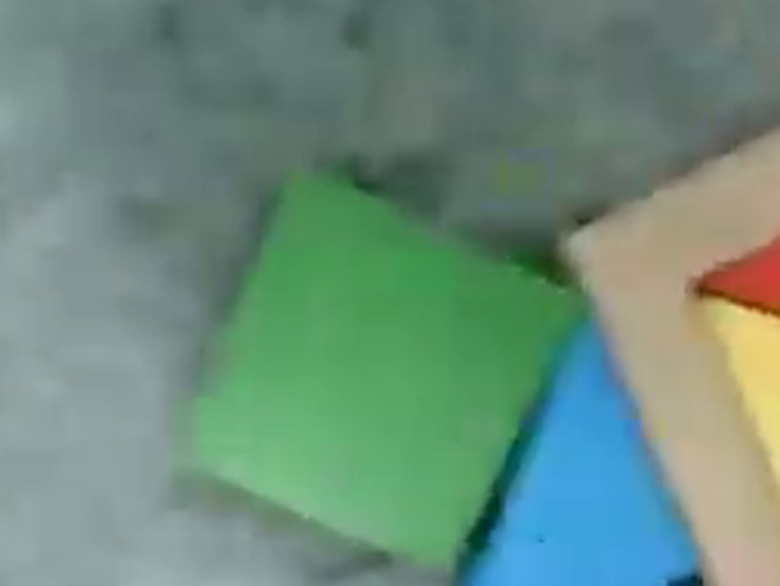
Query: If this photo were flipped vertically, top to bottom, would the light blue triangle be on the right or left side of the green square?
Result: Right
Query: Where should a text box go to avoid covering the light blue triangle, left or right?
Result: Left
